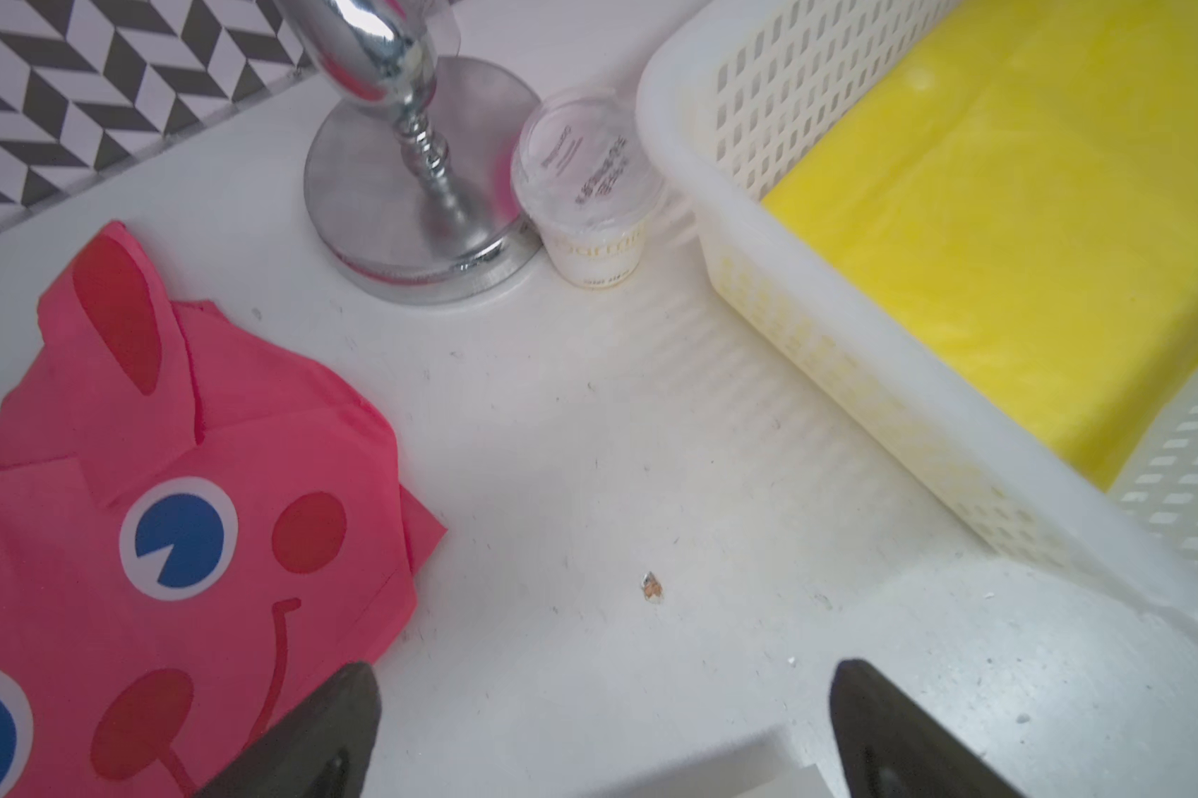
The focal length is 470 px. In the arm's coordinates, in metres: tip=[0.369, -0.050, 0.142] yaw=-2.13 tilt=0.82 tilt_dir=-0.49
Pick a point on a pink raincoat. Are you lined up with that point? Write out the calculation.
Pink raincoat: at (192, 502)
Where the gripper would land if lowered vertically: (580, 606)
Error right in the image ≈ -0.188 m
Error up in the image ≈ 0.044 m
Image right, in the arm's axes = (cos(yaw), sin(yaw)) = (cos(-2.13), sin(-2.13)) = (-0.531, -0.848)
Image up, in the arm's axes = (-sin(yaw), cos(yaw)) = (0.848, -0.531)
Move = error right × image right + error up × image up = -0.188 × (-0.531, -0.848) + 0.044 × (0.848, -0.531) = (0.137, 0.136) m
Goal = tip + move = (0.369, -0.050) + (0.137, 0.136) = (0.506, 0.086) m
Length of the move = √(0.137² + 0.136²) = 0.193 m
Lined up (within 0.02 m)? 0.193 ≥ 0.02, so no
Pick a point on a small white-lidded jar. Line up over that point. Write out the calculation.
Small white-lidded jar: at (583, 164)
Where the gripper would land if lowered vertically: (580, 606)
Error right in the image ≈ 0.006 m
Error up in the image ≈ 0.175 m
Image right, in the arm's axes = (cos(yaw), sin(yaw)) = (cos(-2.13), sin(-2.13)) = (-0.531, -0.848)
Image up, in the arm's axes = (-sin(yaw), cos(yaw)) = (0.848, -0.531)
Move = error right × image right + error up × image up = 0.006 × (-0.531, -0.848) + 0.175 × (0.848, -0.531) = (0.145, -0.098) m
Goal = tip + move = (0.369, -0.050) + (0.145, -0.098) = (0.514, -0.148) m
Length of the move = √(0.145² + (-0.098)²) = 0.175 m
Lined up before the move (within 0.02 m)? 0.175 ≥ 0.02, so no
